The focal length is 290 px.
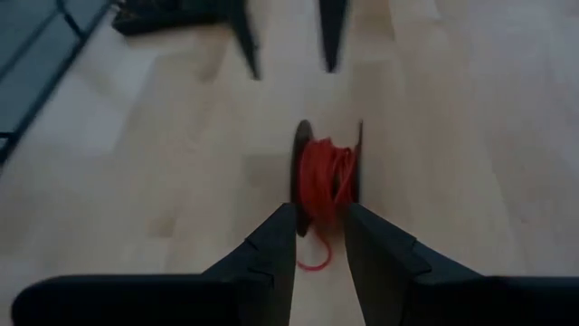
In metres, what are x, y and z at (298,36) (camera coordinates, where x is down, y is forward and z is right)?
(-0.133, 0.304, 0.006)

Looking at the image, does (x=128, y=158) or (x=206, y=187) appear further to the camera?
(x=128, y=158)

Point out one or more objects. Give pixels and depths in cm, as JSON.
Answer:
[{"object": "spool", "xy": [327, 177], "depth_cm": 15.5}]

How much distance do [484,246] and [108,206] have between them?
26.6 centimetres

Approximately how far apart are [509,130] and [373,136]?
0.09m

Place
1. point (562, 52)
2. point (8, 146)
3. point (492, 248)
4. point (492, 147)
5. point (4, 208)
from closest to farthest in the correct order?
1. point (492, 248)
2. point (492, 147)
3. point (562, 52)
4. point (4, 208)
5. point (8, 146)

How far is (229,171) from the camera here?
229 millimetres

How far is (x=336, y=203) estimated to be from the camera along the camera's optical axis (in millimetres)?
156

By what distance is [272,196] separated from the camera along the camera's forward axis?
21.0cm

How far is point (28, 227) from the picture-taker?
9.30 inches

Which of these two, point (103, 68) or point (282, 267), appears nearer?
point (282, 267)

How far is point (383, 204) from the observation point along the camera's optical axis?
7.54 inches

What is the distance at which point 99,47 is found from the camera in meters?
0.37

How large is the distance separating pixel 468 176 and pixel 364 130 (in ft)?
0.25

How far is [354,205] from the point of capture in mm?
103

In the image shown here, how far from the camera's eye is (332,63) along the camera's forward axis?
161 millimetres

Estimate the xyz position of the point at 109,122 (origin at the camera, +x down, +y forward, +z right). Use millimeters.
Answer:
(-41, 288, -180)

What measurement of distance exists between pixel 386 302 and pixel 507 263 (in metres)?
0.14
